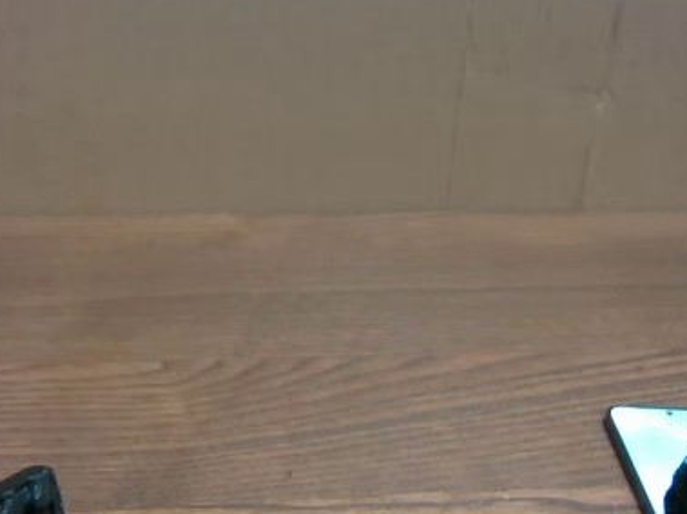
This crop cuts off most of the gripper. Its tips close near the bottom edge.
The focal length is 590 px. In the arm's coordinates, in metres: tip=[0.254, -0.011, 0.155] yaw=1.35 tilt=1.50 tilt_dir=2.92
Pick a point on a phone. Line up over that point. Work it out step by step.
Phone: pixel (653, 433)
Spot straight below the gripper: below the picture
Gap right in the picture ~ 0.176 m
Gap up in the picture ~ 0.183 m
Picture right, in the arm's axes = (cos(yaw), sin(yaw)) = (cos(1.35), sin(1.35)) = (0.219, 0.976)
Picture up, in the arm's axes = (-sin(yaw), cos(yaw)) = (-0.976, 0.219)
Move = gap right * picture right + gap up * picture up = 0.176 * (0.219, 0.976) + 0.183 * (-0.976, 0.219) = (-0.140, 0.212) m
Goal = tip + move = (0.254, -0.011) + (-0.140, 0.212) = (0.114, 0.201) m
Distance to move = sqrt((-0.140)**2 + 0.212**2) = 0.254 m
Lined up before the move (within 0.02 m)? 0.254 >= 0.02, so no
